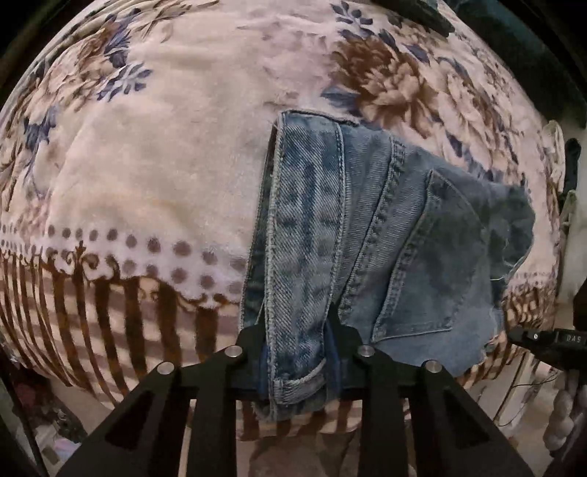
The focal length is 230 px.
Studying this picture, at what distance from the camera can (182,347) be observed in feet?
0.478

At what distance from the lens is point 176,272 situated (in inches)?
5.80

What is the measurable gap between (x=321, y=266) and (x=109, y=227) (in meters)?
0.158

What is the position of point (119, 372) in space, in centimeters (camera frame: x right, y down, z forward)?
(-15.3, 10.7, 13.0)

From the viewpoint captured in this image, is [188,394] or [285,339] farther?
[285,339]

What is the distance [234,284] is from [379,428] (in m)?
0.135

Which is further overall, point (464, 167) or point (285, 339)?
point (464, 167)

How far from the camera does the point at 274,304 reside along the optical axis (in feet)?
0.300

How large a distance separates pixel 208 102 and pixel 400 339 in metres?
0.255

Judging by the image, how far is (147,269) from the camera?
0.141 metres

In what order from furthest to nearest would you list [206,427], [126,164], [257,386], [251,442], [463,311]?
[463,311] → [251,442] → [126,164] → [257,386] → [206,427]

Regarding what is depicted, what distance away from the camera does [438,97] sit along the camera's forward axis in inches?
7.71

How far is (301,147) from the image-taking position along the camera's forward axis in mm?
98

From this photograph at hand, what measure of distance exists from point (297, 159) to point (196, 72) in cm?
15.0

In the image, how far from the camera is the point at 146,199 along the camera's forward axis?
137mm

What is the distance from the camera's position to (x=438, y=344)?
18.1 cm

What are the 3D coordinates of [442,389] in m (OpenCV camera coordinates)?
(0.049, 0.047, 0.053)

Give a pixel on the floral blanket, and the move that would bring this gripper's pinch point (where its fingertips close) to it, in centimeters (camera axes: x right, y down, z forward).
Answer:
[165,154], offset (-9.8, -10.6, 1.1)
